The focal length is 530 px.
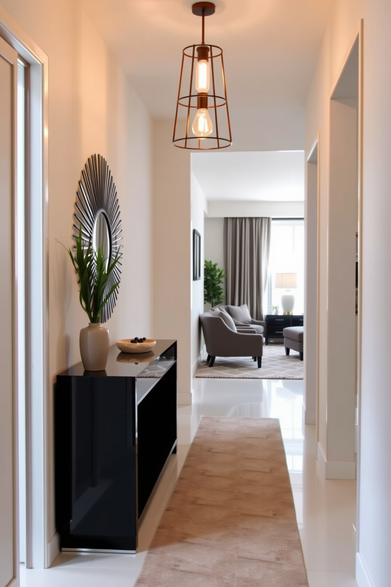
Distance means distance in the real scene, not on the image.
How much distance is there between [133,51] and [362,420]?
2.71 metres

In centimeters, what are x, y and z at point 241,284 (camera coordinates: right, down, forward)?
(93, -18, 1071)

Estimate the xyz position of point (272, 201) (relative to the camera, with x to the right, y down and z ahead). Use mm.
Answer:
(1522, -1809, 10516)

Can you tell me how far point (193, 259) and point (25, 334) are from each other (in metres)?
5.11

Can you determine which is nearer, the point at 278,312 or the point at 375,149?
the point at 375,149

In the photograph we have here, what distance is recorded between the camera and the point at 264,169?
24.0ft

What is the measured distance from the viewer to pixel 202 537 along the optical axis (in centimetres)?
249

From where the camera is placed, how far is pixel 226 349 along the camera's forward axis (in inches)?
301

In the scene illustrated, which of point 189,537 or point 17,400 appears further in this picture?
point 189,537

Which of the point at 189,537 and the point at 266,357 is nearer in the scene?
the point at 189,537

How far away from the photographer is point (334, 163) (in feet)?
10.4

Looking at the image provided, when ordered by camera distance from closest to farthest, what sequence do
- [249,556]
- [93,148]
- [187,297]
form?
[249,556] < [93,148] < [187,297]

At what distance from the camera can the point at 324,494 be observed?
3.00 meters

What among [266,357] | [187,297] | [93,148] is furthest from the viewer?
[266,357]

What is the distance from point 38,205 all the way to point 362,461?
1663 mm

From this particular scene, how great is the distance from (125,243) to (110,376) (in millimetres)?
1669

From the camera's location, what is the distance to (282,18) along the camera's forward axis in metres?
3.03

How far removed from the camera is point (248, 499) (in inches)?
116

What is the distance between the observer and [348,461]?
323cm

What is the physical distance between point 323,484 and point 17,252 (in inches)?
87.9

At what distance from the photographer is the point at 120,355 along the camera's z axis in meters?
3.01

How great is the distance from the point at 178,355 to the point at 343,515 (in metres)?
2.60

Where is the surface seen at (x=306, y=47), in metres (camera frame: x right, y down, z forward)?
(0.71, -1.57, 3.41)
